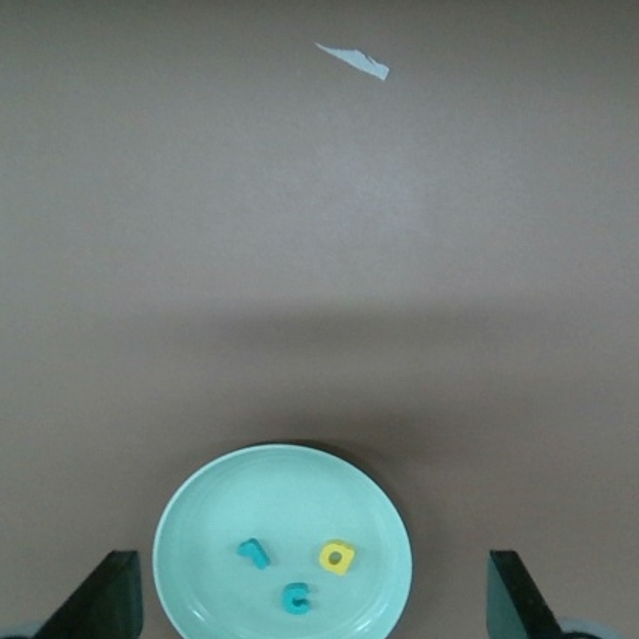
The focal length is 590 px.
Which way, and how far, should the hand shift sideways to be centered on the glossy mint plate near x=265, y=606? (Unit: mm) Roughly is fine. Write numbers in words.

left sixty-one millimetres

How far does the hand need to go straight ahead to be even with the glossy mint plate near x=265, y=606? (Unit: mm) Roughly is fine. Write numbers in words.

two hundred ninety-five millimetres

